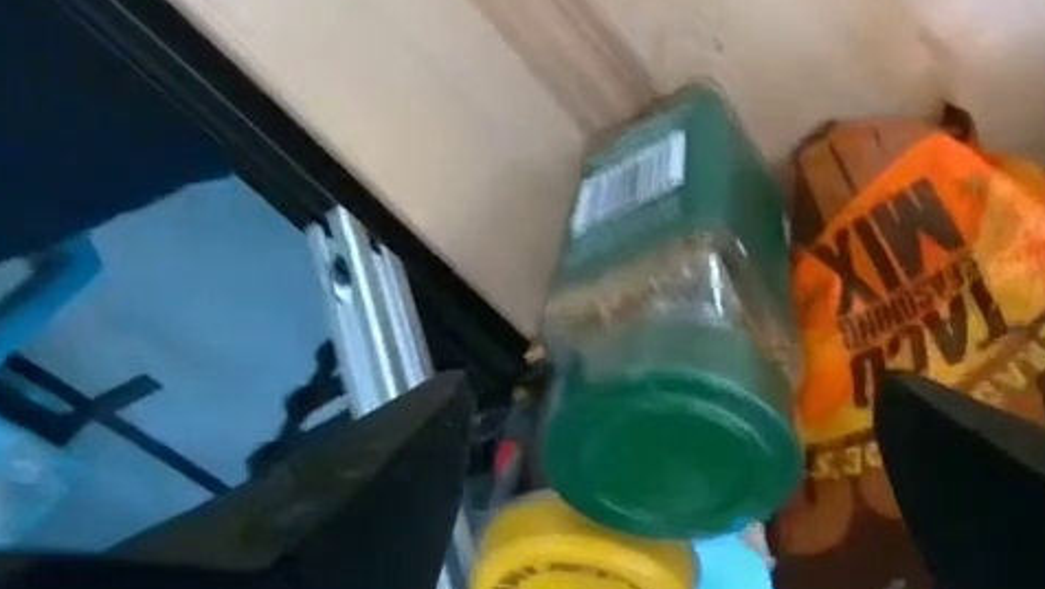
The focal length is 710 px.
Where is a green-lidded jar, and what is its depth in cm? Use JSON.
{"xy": [672, 453], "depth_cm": 12.7}
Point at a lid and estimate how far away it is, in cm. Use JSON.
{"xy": [580, 587], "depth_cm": 15.6}
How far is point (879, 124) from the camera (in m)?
0.187
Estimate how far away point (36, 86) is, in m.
0.212
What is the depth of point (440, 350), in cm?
24.9
